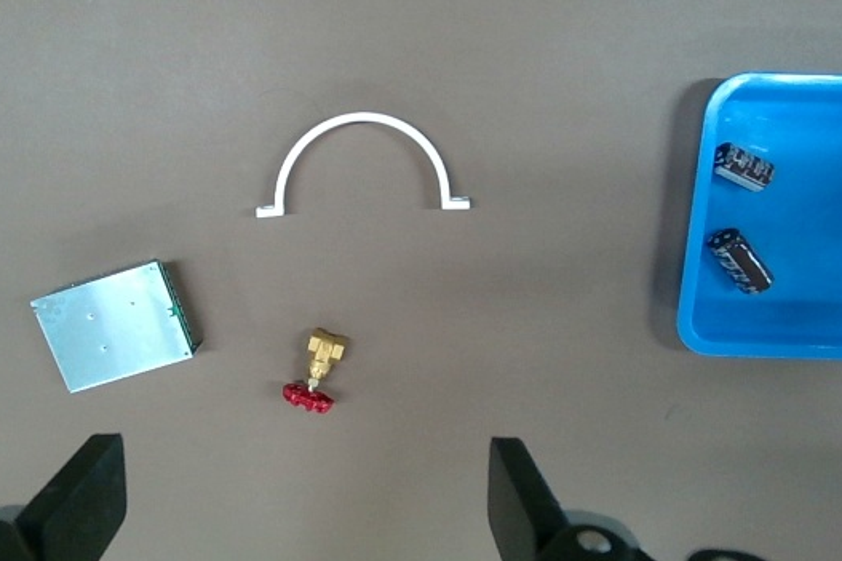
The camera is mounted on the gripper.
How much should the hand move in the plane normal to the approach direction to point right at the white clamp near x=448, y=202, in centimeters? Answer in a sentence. To line the gripper up with the white clamp near x=448, y=202 in its own frame, it should move 10.4 cm right and 5.8 cm up.
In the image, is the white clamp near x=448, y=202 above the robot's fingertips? Yes.
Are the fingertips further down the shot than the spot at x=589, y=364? Yes.
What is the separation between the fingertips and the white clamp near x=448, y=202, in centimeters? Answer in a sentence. The white clamp near x=448, y=202 sits 43.1 cm from the gripper's fingertips.
